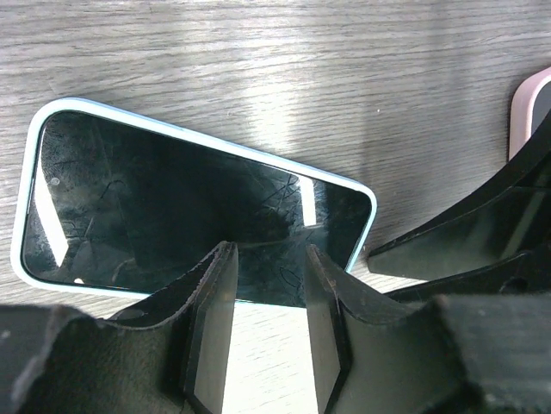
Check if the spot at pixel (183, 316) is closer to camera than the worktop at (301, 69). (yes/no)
Yes

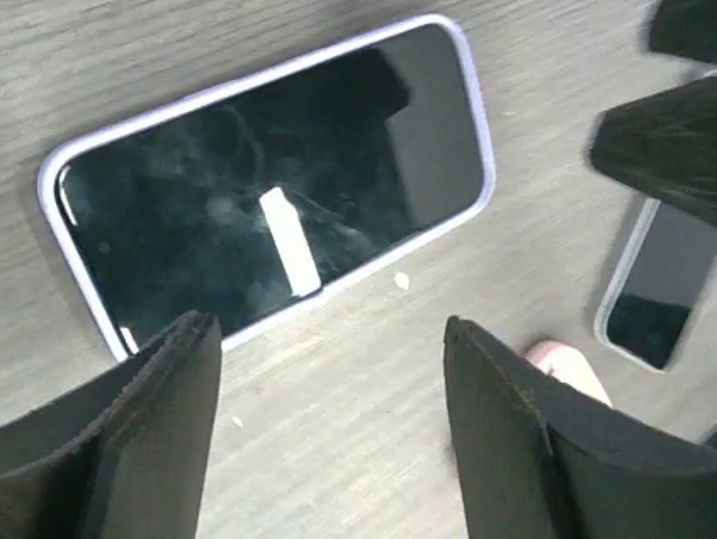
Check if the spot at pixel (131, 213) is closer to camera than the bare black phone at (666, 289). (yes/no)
Yes

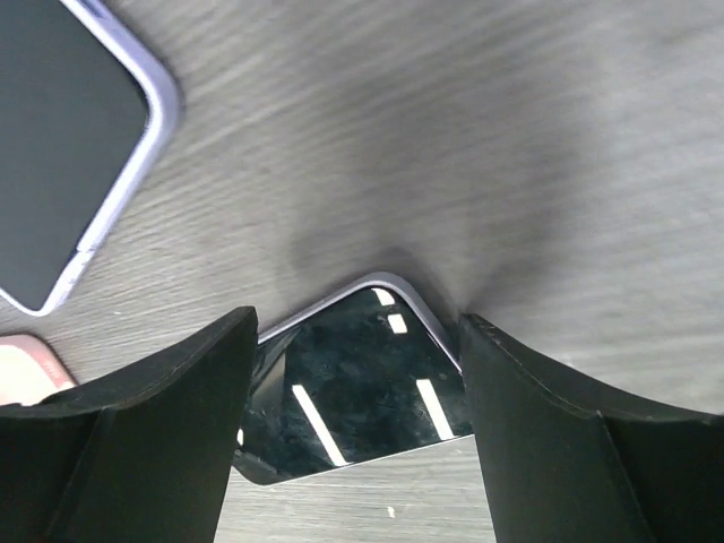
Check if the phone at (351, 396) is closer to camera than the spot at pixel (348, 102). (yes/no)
No

